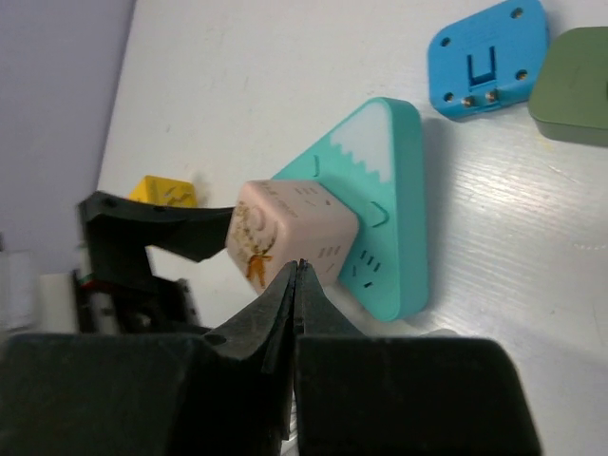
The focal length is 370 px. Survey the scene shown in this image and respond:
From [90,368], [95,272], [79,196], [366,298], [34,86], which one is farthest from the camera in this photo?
[79,196]

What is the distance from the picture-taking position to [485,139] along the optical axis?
22.3cm

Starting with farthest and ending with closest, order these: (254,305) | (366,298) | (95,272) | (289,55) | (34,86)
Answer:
(34,86), (289,55), (366,298), (95,272), (254,305)

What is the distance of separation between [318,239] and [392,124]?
77 millimetres

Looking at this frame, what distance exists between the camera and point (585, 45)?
0.555ft

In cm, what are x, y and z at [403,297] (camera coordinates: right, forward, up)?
(5.3, 21.5, -4.1)

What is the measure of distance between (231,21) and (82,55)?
1.110 feet

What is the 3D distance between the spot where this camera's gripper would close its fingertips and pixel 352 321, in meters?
0.14

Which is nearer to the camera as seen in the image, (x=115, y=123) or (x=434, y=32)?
(x=434, y=32)

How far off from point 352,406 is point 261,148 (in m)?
0.35

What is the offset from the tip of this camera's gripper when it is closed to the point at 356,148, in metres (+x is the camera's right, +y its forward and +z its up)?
(0.033, 0.079, 0.066)

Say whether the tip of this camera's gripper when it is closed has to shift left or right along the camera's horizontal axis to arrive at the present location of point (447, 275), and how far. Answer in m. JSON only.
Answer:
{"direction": "right", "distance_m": 0.090}

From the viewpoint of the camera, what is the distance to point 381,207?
218 millimetres

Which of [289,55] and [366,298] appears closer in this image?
[366,298]

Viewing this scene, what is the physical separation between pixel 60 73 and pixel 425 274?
2.136 ft

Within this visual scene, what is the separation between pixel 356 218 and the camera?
0.750 feet

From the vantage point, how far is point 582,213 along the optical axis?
7.41 inches

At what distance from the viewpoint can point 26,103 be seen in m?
0.57

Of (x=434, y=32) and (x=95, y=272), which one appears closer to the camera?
(x=95, y=272)

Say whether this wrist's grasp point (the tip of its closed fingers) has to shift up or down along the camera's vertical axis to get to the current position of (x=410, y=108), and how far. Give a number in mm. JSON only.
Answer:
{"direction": "up", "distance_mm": 86}

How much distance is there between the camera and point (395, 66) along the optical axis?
10.61 inches

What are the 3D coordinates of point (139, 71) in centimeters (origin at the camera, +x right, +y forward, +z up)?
(-27.2, 58.4, 24.3)

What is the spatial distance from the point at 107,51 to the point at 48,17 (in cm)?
8.6

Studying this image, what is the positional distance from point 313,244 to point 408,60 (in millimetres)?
154

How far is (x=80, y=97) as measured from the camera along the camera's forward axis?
2.019ft

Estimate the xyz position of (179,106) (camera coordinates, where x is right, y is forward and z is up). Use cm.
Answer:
(-17.3, 48.5, 15.6)

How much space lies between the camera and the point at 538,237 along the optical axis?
20.1cm
